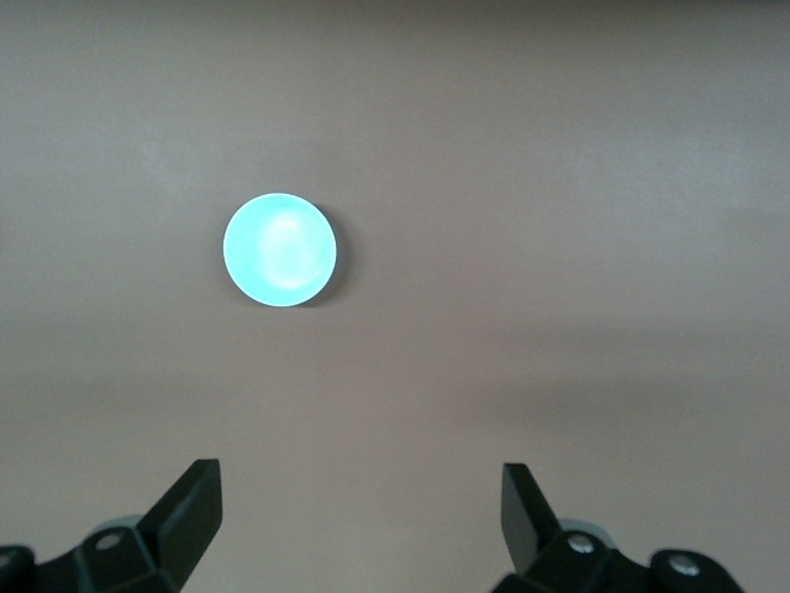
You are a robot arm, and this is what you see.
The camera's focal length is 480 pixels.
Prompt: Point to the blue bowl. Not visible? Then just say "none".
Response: <280, 247>

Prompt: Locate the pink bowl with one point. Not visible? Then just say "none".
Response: none

